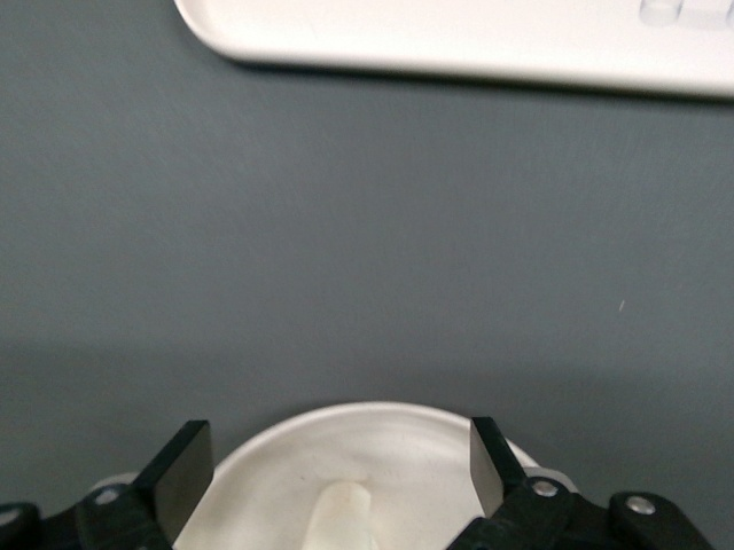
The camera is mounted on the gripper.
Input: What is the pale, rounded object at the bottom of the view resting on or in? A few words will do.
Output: A round white dish
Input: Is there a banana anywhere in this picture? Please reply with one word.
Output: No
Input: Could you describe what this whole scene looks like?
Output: A black two-fingered gripper reaches in from the bottom over a plain grey surface. Between its fingers is a round white dish with a pale, rounded object, and part of another white item with rounded corners shows along the top edge. Something clear sits on that item near the top right corner.
Input: Operator question: how far should I jog the arm left/right and up/down to center on the plate at x=401, y=460? No need to be exact. Write numbers in words.
Output: Three centimetres right; three centimetres down.
Input: Along the gripper's pointing direction, how far is the fingertip plane from the tray at x=459, y=34? No need to be exact. Write numbers in words.
Output: Six centimetres.
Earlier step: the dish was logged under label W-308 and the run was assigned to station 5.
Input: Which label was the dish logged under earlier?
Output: The dish was logged under label W-308.
Input: Where's the tray at x=459, y=34 relative to the claw, left or right?
Output: Right.
Input: gap between jaw tips and the point at x=345, y=517? No need to be exact. Write numbers in words.
Output: Seven centimetres.
